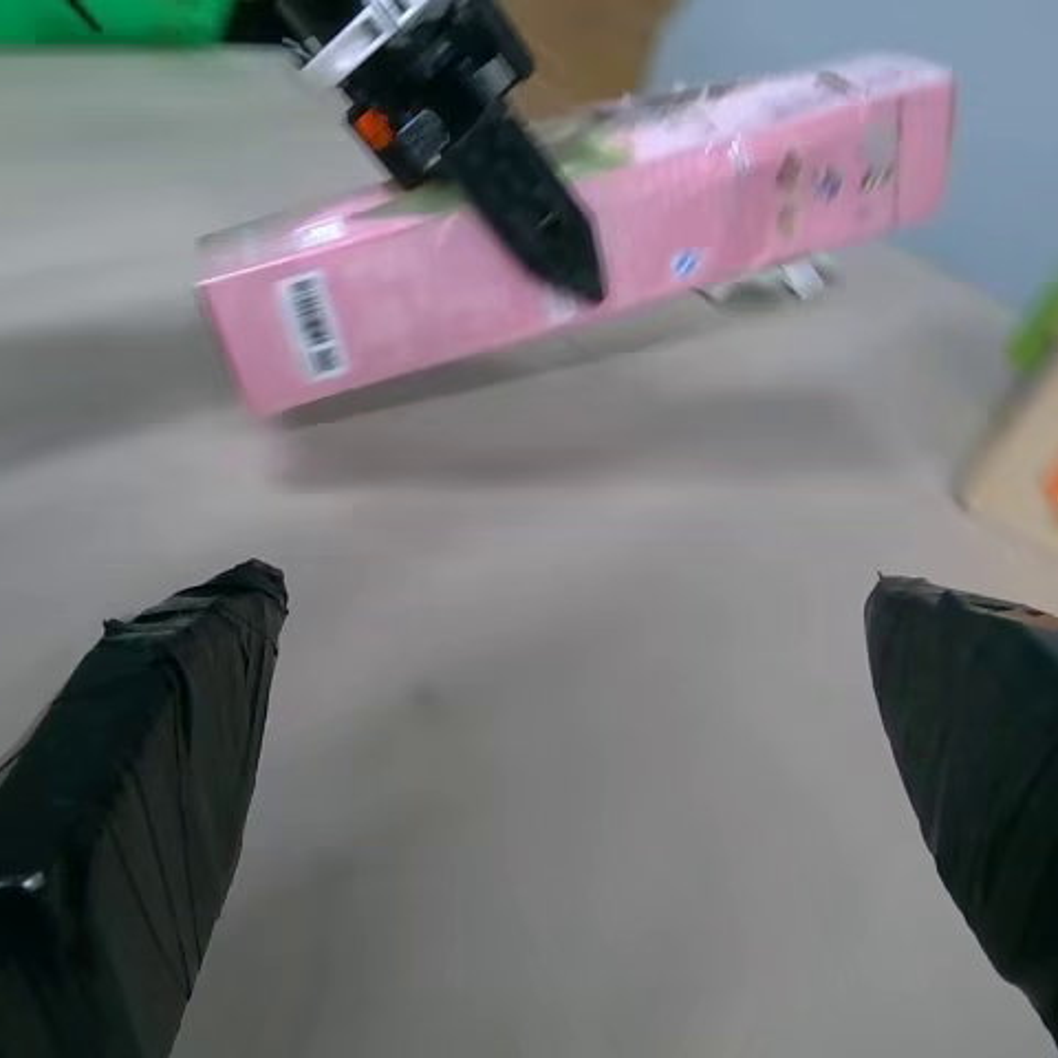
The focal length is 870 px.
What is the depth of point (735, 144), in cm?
29.1
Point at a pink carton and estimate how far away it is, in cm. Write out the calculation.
Location: (710, 186)
Opposite edges: (216, 327), (953, 108)
Size in pixels = √((953 - 216)² + (327 - 108)²) = 769 px
Physical size ≈ 26.5 cm
Depth = focal length · physical size / size in pixels = 870 · 26.5 / 769 = 30.0 cm
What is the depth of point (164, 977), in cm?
6.8
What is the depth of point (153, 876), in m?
0.064
